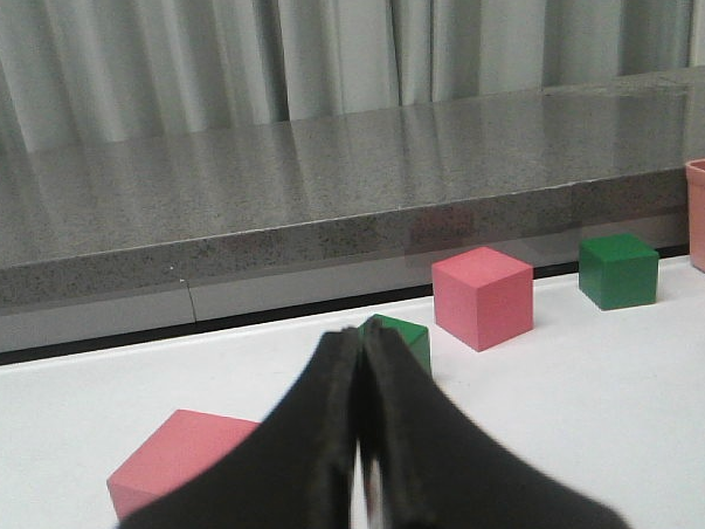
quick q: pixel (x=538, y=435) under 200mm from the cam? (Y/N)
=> N
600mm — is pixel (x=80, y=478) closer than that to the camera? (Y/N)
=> Y
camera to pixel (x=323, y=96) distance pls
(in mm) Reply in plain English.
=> It's about 1071mm away.
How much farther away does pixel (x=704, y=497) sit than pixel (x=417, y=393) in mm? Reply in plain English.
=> Estimated 243mm.
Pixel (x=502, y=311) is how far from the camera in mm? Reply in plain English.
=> It's 475mm away.
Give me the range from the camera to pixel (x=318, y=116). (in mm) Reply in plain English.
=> I'd say 1080mm.
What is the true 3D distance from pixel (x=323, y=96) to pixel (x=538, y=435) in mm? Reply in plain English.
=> Just about 826mm.
